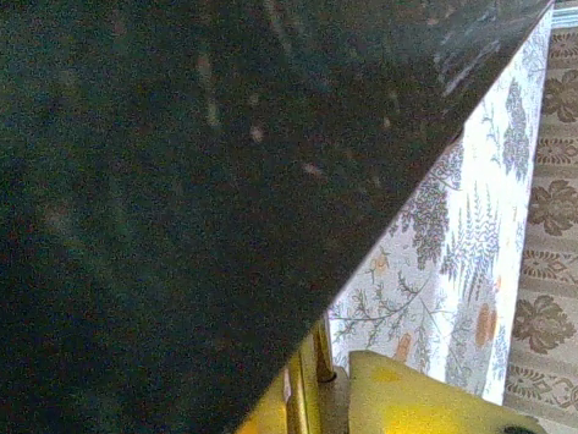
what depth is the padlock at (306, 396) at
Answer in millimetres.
78 mm
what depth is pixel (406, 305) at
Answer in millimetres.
270 mm
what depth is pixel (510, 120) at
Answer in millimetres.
422 mm
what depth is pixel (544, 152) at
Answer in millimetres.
580 mm
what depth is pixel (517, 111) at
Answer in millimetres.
441 mm
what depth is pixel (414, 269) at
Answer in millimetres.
273 mm
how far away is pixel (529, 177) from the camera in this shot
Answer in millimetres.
520 mm
